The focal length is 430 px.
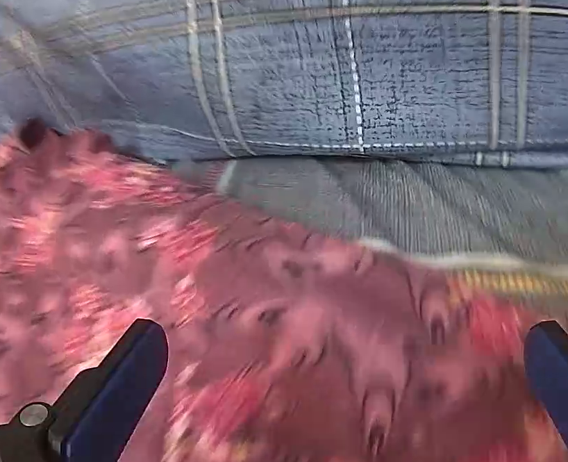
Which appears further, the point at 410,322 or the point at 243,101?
the point at 243,101

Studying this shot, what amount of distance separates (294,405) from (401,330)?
0.05m

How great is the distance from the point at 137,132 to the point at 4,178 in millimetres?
129

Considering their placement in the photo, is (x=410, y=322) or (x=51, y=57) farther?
(x=51, y=57)

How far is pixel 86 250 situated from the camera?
20.7cm

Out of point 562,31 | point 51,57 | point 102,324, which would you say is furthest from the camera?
point 51,57

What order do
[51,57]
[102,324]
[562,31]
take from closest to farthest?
[562,31] < [102,324] < [51,57]

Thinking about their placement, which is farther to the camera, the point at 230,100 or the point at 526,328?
the point at 230,100

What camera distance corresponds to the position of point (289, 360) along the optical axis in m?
0.15

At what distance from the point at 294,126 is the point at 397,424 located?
145mm

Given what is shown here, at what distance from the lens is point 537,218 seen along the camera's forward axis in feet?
0.62

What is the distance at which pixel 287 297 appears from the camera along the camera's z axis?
0.17 m

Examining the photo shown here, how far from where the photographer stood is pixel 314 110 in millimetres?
201

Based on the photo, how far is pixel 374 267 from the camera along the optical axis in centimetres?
18.6

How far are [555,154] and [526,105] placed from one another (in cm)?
4.0

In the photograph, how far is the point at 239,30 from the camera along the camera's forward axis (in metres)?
0.19

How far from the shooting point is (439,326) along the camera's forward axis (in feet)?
0.53

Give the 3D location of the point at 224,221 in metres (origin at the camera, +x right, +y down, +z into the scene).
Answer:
(-0.028, -0.004, 0.203)

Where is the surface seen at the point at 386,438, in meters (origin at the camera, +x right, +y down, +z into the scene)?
(0.033, 0.071, 0.131)

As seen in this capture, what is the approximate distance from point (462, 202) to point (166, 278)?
148 mm

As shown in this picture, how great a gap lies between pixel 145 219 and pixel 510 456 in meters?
0.19

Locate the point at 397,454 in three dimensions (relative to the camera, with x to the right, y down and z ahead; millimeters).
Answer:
(36, 76, 127)

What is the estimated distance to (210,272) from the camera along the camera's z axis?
17.6cm
